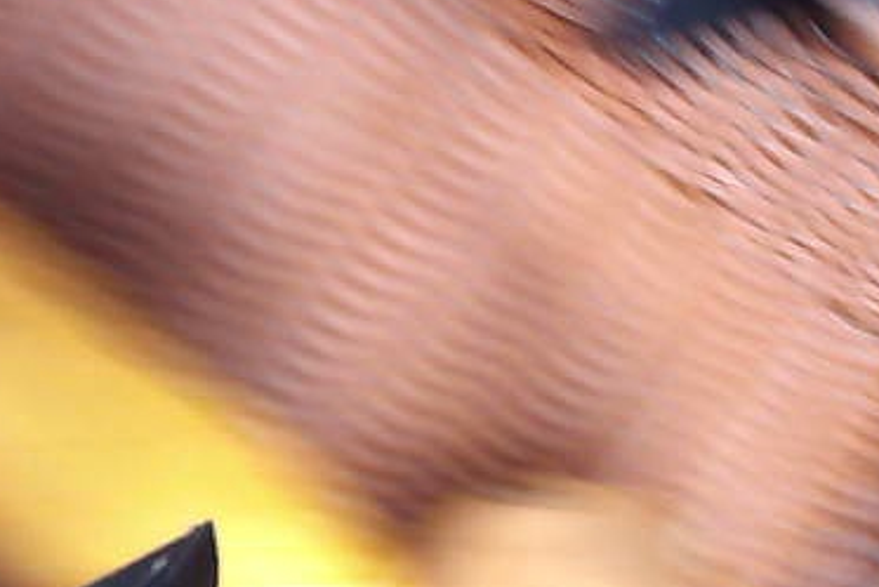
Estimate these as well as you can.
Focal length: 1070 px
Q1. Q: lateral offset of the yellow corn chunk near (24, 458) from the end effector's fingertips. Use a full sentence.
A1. The off-center distance of the yellow corn chunk near (24, 458) from the gripper centerline is 10.0cm to the left.

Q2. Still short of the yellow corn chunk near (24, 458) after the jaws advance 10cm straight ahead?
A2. No

